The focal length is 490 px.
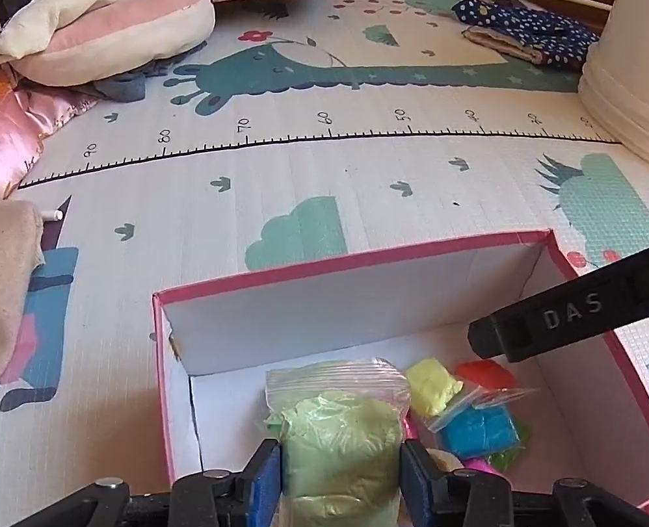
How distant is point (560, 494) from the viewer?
7.9 cm

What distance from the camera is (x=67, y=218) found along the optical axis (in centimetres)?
49.1

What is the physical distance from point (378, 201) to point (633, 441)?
1.108 feet

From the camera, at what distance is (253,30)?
817 mm

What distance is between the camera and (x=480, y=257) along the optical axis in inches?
13.29

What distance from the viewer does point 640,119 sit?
579mm

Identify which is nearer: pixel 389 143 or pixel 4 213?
pixel 4 213

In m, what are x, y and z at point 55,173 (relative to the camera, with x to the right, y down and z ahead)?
(-0.340, -0.125, 0.547)

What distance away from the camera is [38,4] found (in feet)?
1.66

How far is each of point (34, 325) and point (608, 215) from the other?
2.079 feet

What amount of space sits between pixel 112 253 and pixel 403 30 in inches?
26.38

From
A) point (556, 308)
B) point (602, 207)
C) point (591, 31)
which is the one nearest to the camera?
point (556, 308)

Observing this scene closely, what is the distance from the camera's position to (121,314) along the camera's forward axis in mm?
407

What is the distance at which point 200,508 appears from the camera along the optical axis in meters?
0.08

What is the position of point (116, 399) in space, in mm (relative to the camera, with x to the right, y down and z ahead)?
(-168, 104, 352)

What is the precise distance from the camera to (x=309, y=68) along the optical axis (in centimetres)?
70.7

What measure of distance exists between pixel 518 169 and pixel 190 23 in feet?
1.67

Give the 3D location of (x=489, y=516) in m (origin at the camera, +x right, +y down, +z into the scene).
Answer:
(0.030, 0.045, 0.076)

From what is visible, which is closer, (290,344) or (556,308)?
(556,308)

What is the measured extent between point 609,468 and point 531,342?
217 mm

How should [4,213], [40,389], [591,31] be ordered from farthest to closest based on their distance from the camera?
[591,31] → [4,213] → [40,389]

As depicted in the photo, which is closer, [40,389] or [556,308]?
[556,308]

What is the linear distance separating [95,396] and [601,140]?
2.363 ft
